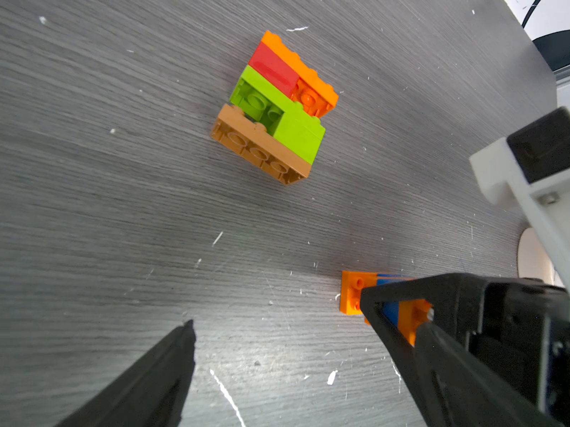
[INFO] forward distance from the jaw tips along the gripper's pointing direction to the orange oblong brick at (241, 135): 0.080 meters
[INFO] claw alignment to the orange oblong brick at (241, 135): 0.034 meters left; 0.059 meters up
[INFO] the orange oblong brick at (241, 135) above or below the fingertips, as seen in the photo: above
